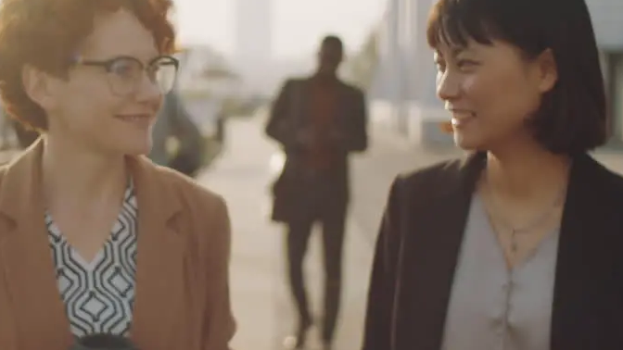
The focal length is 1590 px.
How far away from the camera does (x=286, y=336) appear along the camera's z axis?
33.2ft

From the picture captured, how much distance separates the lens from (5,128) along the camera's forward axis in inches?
1368

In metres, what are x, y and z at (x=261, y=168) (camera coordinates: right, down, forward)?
(-1.05, -0.13, 33.63)

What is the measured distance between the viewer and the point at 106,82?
2747 millimetres

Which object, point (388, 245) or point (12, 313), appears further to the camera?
point (388, 245)

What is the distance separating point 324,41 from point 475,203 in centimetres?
576

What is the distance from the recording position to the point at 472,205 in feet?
10.0

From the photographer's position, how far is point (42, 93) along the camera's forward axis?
2811mm

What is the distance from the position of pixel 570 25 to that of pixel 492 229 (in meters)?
0.41

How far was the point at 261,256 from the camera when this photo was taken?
15467 mm

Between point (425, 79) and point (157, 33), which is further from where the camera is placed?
point (425, 79)

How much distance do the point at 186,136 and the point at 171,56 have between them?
620 centimetres

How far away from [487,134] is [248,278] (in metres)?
10.6

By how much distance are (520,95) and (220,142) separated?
39956 millimetres

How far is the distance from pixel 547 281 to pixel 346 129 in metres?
5.96

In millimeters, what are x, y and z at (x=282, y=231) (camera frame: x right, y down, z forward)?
(-330, 643, 17959)

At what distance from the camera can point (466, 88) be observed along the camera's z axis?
2.96 metres

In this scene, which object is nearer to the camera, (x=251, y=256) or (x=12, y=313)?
(x=12, y=313)

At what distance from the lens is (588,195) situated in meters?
2.96

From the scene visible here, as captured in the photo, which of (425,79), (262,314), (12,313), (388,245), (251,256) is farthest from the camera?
(425,79)

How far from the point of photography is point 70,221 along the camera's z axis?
2781mm

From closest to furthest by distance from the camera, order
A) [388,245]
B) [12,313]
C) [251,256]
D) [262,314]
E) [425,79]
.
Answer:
[12,313] → [388,245] → [262,314] → [251,256] → [425,79]

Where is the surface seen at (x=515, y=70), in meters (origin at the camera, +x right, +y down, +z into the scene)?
(0.37, -0.19, 2.94)
